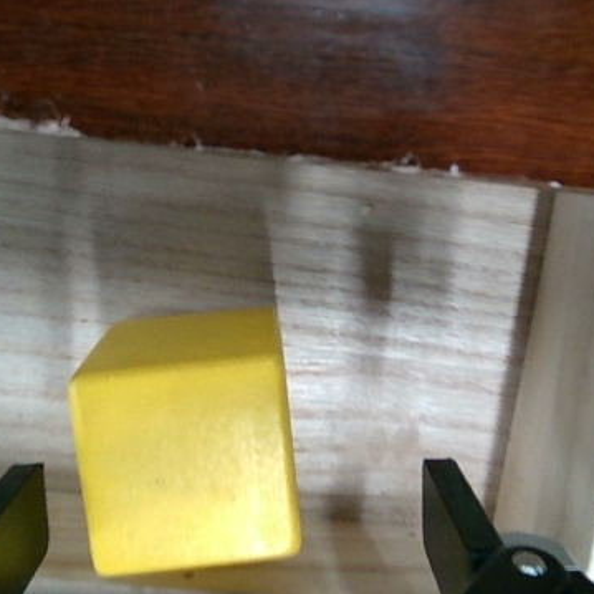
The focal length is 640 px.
What's the distance to the yellow block at (186, 444) from the camera position in centimeters? Round it.
15 centimetres
Looking at this wrist-camera photo, should the end effector go up or down to be pointed right at the yellow block at (186, 444)?
up
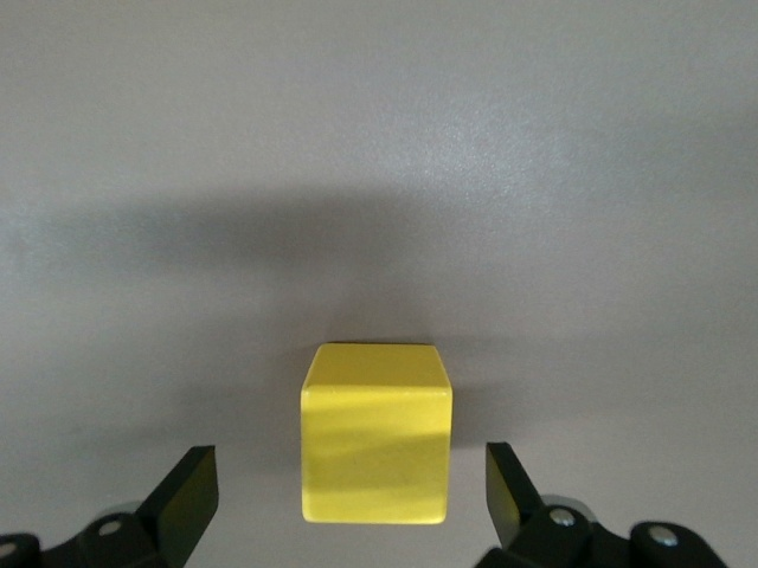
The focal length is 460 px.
What's the distance to the yellow block at (377, 432) from the camera position in centimeters? Round it.
15 centimetres
Looking at this wrist-camera photo, should the end effector go up or down to be pointed right at the yellow block at (377, 432)?
up
